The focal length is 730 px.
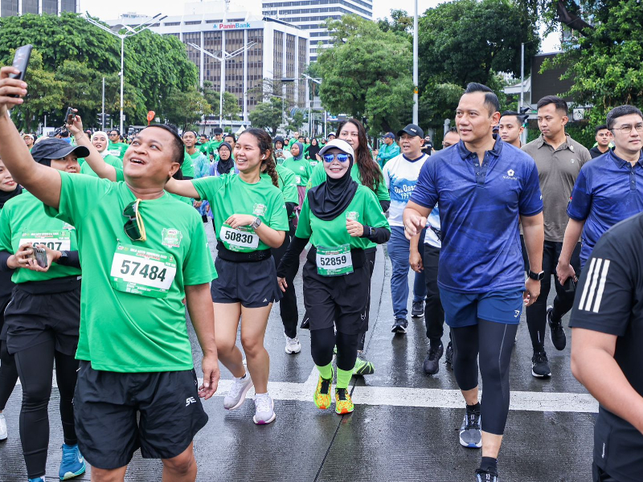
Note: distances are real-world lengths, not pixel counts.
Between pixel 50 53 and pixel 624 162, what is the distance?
66385 mm

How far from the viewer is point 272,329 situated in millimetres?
8207

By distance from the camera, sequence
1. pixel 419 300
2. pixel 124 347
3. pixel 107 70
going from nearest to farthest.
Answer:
pixel 124 347, pixel 419 300, pixel 107 70

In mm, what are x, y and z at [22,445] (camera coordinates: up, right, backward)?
(-1104, -1611, -3972)

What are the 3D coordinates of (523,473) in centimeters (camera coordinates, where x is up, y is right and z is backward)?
(-140, 122, -437)

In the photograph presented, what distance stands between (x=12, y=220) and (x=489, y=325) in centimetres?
284

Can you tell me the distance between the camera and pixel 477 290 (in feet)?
14.2

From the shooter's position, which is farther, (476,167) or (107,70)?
(107,70)

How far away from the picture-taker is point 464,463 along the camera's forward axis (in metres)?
4.53

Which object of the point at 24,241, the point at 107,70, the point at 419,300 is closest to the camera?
the point at 24,241

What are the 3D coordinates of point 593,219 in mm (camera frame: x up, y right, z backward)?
(159, 2032, -5416)

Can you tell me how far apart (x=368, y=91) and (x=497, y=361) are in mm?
33186

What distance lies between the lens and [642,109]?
17777 millimetres

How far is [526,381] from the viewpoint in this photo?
6175 millimetres

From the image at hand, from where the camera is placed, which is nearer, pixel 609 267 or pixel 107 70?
pixel 609 267

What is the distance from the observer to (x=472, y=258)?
4.37m

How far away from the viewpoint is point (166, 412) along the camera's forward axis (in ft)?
10.5

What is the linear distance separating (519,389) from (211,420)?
2.51 m

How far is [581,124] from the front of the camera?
900 inches

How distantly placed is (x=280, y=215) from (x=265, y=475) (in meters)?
1.85

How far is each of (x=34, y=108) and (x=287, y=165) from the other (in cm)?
4922

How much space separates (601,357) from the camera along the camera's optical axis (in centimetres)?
208

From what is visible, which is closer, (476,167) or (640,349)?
(640,349)
